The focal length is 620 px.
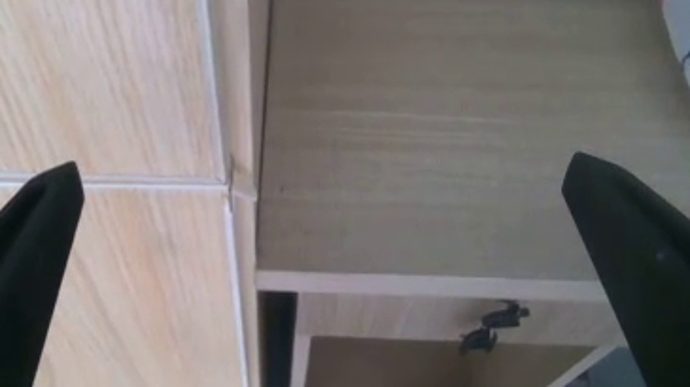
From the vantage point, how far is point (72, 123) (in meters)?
0.24

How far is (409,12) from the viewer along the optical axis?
530 millimetres

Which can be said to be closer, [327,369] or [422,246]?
[422,246]

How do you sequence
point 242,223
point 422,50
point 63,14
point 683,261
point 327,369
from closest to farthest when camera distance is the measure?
point 683,261, point 63,14, point 242,223, point 422,50, point 327,369

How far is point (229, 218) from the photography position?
30.0cm

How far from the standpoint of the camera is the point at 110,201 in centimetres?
28.1

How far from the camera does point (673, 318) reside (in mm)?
103

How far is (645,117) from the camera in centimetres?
48.9

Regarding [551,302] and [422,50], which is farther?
[422,50]

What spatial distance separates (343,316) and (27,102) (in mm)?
304

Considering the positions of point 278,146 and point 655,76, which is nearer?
point 278,146

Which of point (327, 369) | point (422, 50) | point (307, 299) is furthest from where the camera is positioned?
point (327, 369)

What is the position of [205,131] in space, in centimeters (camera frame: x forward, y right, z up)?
(24.5, -5.6, 2.5)

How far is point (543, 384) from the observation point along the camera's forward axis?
27.62 inches

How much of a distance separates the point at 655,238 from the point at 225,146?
18.4 cm

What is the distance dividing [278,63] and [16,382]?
1.338ft

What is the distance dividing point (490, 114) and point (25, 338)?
0.42 m

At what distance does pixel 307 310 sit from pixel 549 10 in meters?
0.32

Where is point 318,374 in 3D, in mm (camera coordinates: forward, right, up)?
(942, -41, -276)

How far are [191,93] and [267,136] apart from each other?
21.0cm

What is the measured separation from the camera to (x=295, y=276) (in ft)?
1.26

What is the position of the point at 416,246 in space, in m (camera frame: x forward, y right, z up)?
(0.402, 0.044, -0.034)

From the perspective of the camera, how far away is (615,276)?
0.12 metres
